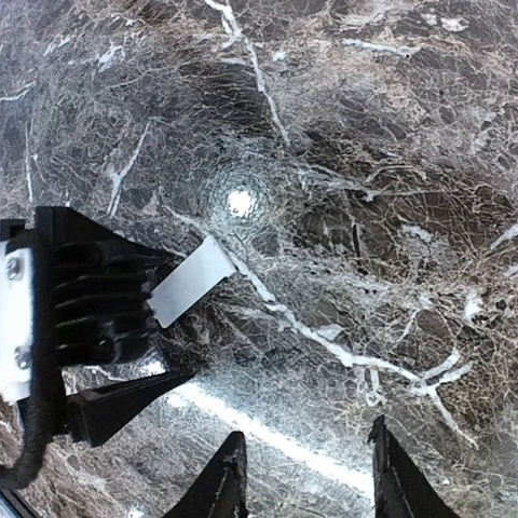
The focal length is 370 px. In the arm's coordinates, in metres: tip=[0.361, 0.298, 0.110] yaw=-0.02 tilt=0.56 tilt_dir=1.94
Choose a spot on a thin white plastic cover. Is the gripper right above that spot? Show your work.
Thin white plastic cover: at (208, 264)
Spot straight below the gripper: (353, 371)
Gap right in the picture ≈ -0.083 m
Gap up in the picture ≈ 0.057 m
Picture right, in the arm's axes = (cos(yaw), sin(yaw)) = (cos(-0.02), sin(-0.02)) = (1.000, -0.020)
Picture up, in the arm's axes = (-sin(yaw), cos(yaw)) = (0.020, 1.000)
Move = gap right * picture right + gap up * picture up = -0.083 * (1.000, -0.020) + 0.057 * (0.020, 1.000) = (-0.082, 0.059) m
New position = tip + move = (0.361, 0.298) + (-0.082, 0.059) = (0.279, 0.357) m
Length of the move = sqrt((-0.082)^2 + 0.059^2) = 0.101 m
Lined up (within 0.02 m)? 0.101 >= 0.02, so no
